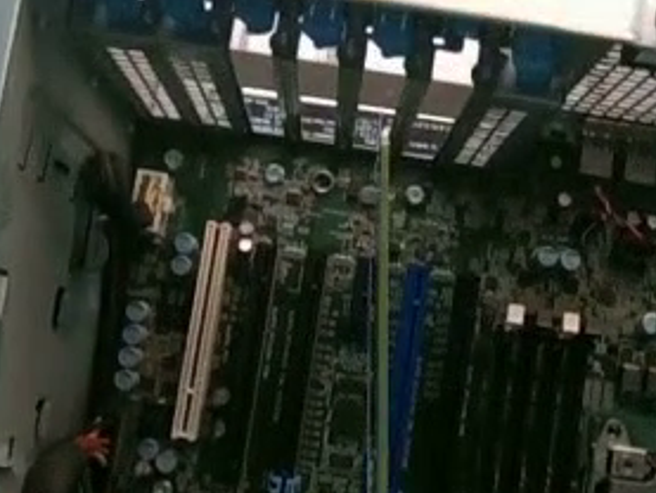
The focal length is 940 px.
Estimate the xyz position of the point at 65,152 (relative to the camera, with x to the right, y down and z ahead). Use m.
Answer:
(-0.085, -0.030, 0.302)

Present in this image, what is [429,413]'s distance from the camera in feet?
1.226

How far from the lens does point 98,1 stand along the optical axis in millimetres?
277

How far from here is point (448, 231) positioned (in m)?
0.385

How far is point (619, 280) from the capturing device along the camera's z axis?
1.256ft

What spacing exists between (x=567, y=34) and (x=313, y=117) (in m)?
0.124

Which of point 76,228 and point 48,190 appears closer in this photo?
point 48,190

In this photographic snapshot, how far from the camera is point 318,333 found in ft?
1.241

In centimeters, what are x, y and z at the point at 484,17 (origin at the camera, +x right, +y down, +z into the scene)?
(4.0, -5.9, 24.1)

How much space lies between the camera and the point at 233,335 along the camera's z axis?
37.7 centimetres

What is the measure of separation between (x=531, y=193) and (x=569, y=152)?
0.073 ft

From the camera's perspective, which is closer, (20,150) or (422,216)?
(20,150)

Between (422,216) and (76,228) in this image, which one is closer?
(76,228)

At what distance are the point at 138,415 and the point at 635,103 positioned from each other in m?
0.222

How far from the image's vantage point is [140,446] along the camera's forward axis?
36.4 centimetres

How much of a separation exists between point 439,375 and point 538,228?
74mm

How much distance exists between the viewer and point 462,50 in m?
0.282
